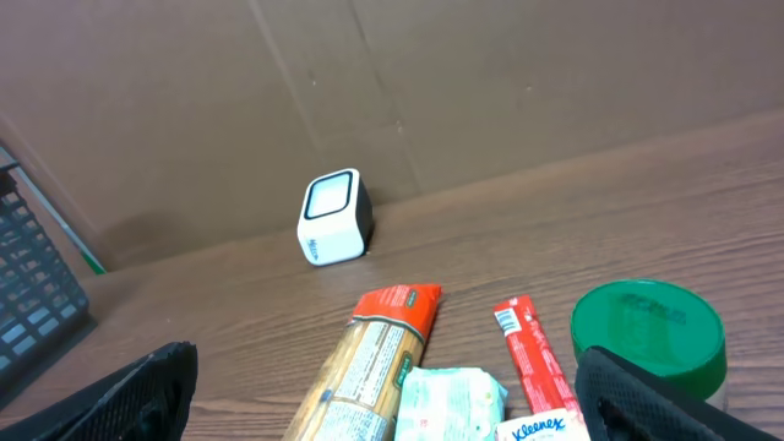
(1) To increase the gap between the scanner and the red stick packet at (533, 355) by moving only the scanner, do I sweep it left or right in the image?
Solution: Left.
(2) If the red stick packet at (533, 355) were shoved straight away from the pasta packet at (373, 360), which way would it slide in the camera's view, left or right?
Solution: Right.
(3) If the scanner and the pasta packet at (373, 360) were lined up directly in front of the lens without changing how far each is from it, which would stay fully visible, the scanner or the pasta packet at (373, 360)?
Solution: The pasta packet.
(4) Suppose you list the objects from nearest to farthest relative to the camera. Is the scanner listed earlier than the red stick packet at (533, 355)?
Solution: No.
